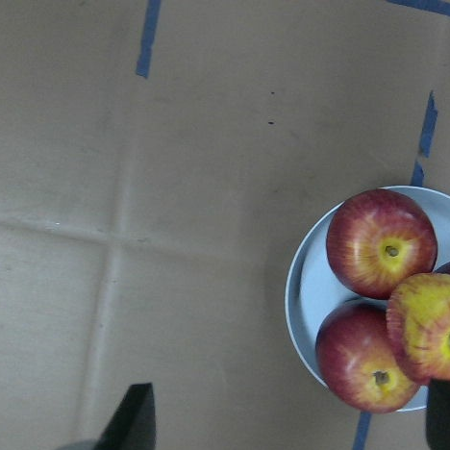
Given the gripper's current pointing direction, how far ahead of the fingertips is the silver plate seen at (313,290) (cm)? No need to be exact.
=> 19 cm
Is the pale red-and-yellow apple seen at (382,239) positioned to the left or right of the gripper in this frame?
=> right
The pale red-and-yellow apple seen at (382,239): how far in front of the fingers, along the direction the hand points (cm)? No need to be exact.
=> 14 cm
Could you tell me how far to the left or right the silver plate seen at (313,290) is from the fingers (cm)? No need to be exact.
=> right by 3 cm
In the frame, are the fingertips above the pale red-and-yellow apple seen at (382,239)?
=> no
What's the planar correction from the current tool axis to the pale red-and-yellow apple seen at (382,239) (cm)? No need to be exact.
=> right by 7 cm / up by 4 cm
